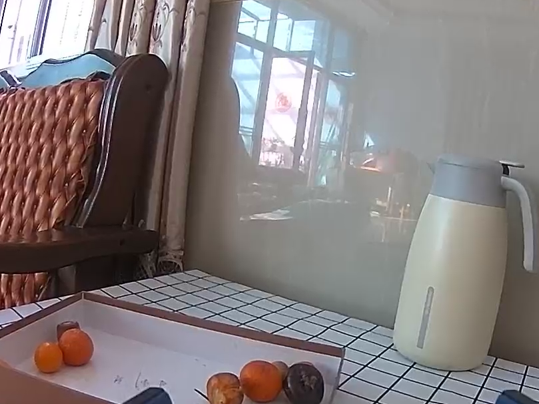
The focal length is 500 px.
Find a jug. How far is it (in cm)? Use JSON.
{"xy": [455, 264], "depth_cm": 59.3}
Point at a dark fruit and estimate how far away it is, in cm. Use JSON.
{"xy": [304, 387], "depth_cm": 46.9}
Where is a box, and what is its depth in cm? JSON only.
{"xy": [144, 345], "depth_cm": 54.4}
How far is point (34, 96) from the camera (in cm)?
91.6
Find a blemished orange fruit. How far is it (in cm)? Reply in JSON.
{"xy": [259, 378], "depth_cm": 46.3}
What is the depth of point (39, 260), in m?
0.662
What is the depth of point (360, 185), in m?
0.789
